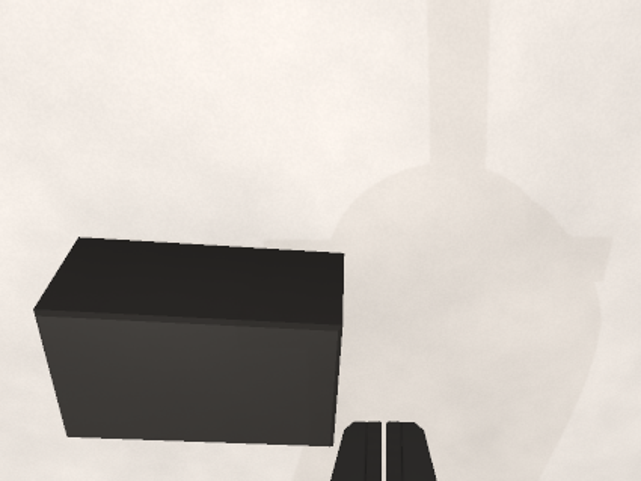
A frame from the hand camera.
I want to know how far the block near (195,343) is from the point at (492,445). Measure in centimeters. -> 13.5 cm.
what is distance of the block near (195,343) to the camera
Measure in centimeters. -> 18.2 cm.
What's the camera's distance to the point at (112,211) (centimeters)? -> 20.5 cm.
